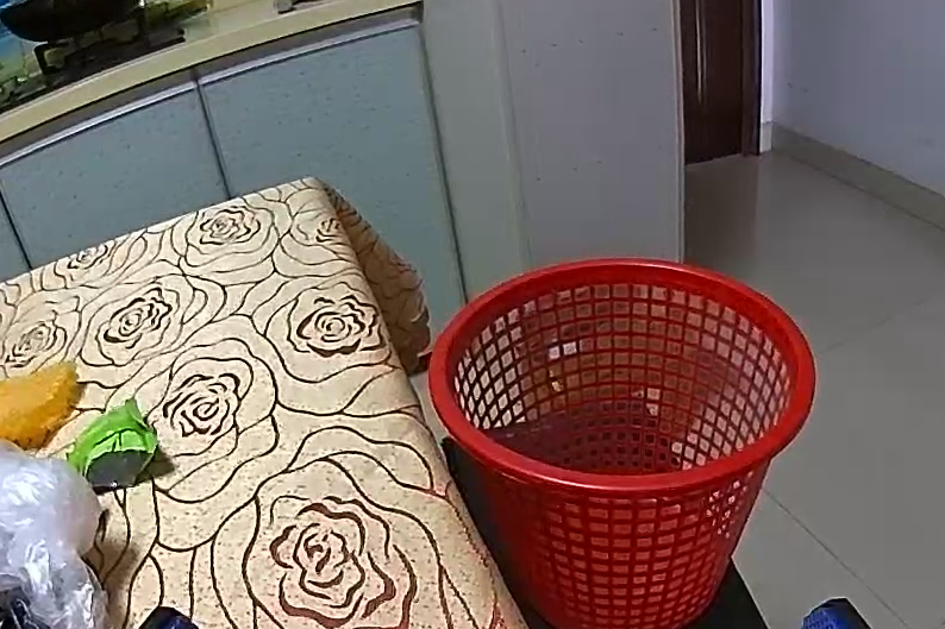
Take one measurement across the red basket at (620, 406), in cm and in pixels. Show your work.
Physical span: about 19.1 cm
Opposite edges: (436, 347), (752, 508)
Span in pixels = sqrt((752 - 436)^2 + (508 - 347)^2) = 355 px
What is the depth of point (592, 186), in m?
1.112
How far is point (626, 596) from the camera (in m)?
0.399
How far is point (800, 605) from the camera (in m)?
0.997
